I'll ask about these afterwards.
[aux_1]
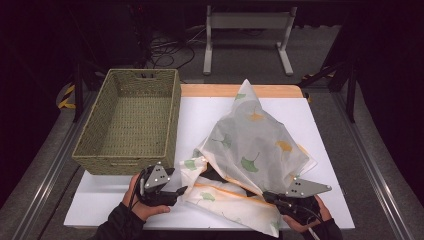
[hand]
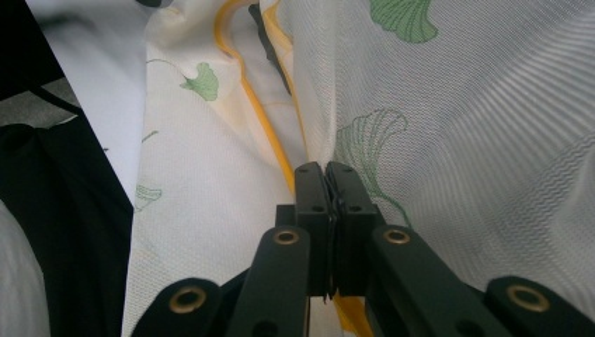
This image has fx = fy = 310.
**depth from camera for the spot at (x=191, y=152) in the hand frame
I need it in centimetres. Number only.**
19.0

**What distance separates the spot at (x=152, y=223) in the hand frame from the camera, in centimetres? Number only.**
16.8

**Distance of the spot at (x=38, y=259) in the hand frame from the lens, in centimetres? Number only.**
23.2

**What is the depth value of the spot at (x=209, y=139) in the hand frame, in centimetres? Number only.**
19.4

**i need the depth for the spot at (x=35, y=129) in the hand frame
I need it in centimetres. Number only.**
33.9

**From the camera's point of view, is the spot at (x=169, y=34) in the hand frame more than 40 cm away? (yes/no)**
no

